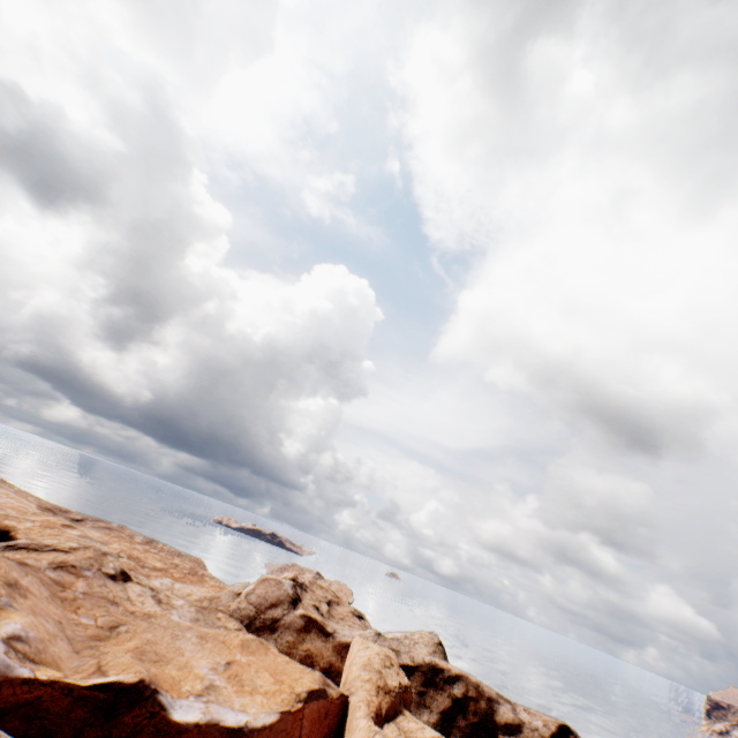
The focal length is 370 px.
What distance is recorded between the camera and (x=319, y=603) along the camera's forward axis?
46.8m

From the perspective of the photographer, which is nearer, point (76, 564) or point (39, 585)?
point (39, 585)

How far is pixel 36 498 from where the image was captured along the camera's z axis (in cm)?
4422

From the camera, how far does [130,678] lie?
1639 centimetres

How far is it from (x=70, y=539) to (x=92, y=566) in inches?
144

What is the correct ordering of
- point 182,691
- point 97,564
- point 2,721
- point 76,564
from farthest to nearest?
point 97,564 > point 76,564 > point 182,691 > point 2,721

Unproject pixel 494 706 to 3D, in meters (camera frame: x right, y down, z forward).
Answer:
(11.78, 31.76, 34.75)

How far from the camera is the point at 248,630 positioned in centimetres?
3838

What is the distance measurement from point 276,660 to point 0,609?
55.9ft

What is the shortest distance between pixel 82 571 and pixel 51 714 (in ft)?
39.8

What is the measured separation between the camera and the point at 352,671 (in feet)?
93.2

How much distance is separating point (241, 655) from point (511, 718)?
26950 millimetres

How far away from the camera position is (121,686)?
1611 cm

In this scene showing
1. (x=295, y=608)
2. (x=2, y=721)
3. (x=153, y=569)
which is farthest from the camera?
(x=153, y=569)

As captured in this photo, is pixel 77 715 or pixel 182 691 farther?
pixel 182 691

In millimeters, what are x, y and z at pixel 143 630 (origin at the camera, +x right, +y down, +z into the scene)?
(-14557, 16866, 23828)

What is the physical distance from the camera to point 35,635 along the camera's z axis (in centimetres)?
1633

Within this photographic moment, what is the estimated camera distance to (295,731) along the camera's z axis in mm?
21047

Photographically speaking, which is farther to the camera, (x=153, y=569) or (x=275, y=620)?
(x=153, y=569)

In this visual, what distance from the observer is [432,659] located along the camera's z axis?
37.5 meters

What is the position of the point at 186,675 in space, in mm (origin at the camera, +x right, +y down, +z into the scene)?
(-10278, 17216, 20750)

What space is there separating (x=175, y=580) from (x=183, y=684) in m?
29.6

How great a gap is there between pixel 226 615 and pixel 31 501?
2537 cm
